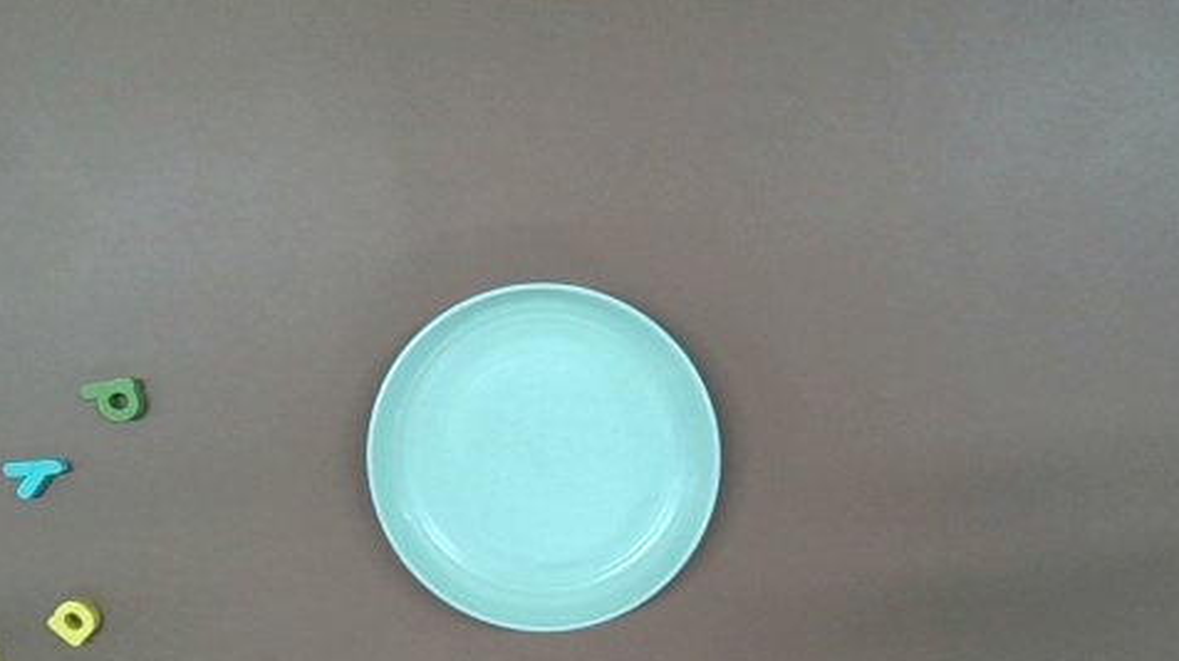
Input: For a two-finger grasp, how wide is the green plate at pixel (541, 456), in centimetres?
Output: 19.9 cm
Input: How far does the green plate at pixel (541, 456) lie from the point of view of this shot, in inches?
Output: 22.0 in
